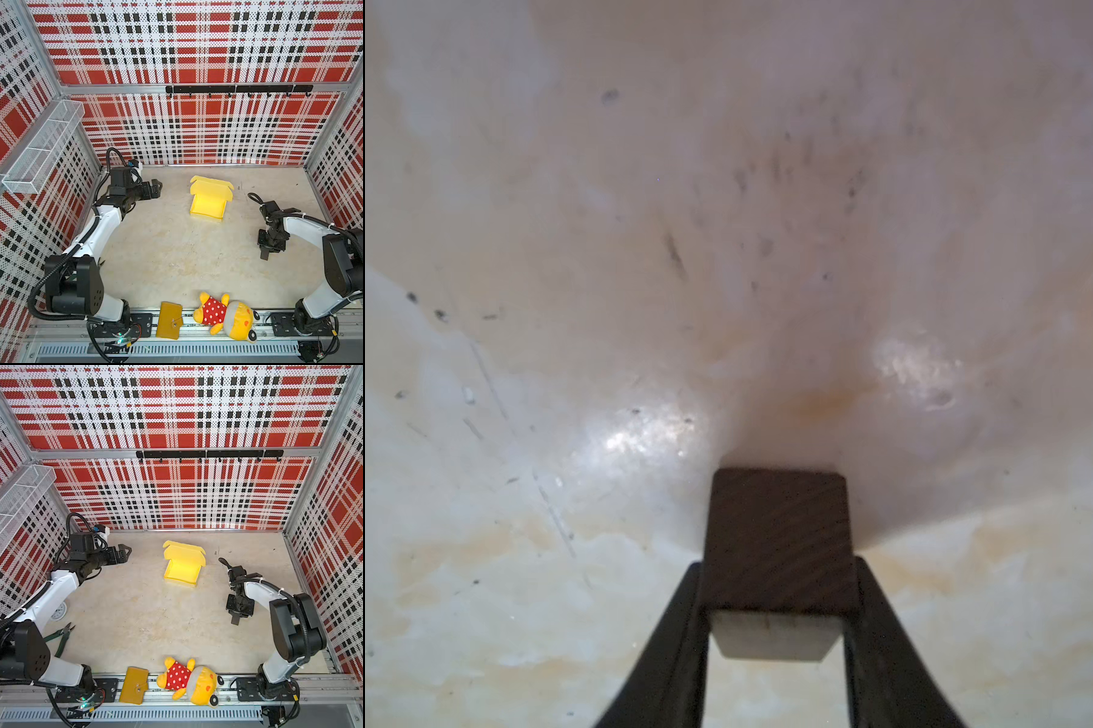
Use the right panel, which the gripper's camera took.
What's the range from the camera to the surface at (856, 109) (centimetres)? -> About 6.1 cm.
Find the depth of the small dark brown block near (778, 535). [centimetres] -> About 8.4 cm.
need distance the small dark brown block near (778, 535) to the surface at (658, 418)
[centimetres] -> About 3.4 cm.
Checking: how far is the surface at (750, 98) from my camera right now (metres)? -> About 0.063 m.
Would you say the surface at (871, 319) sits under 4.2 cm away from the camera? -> No.
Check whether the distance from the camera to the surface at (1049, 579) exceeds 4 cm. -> Yes.
